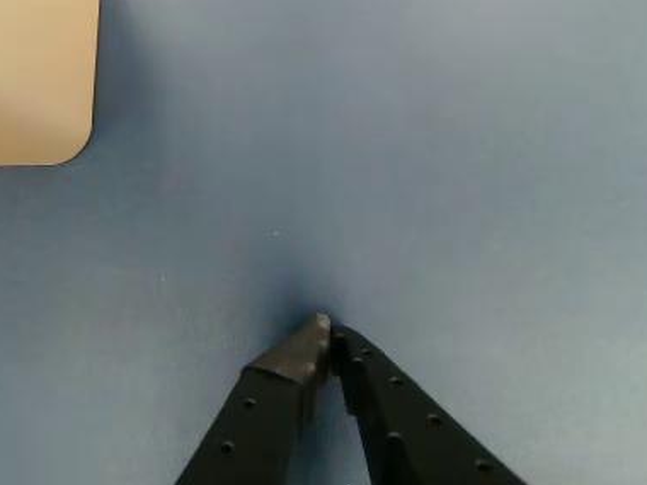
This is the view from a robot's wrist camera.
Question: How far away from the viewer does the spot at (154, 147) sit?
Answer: About 15.7cm.

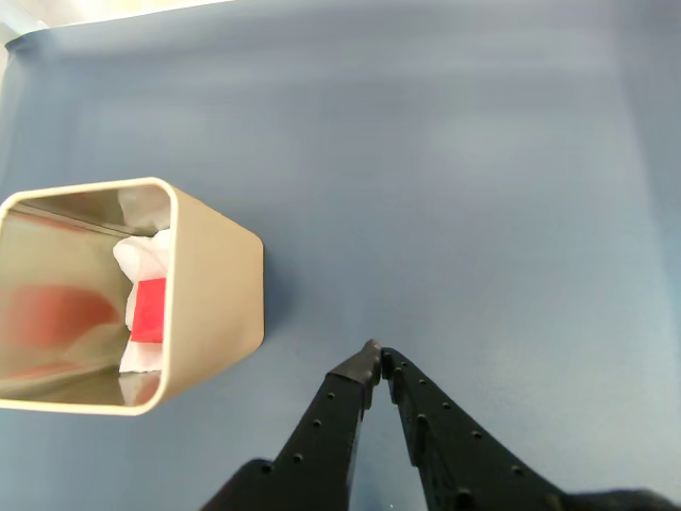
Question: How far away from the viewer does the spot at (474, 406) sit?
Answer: About 19.0cm.

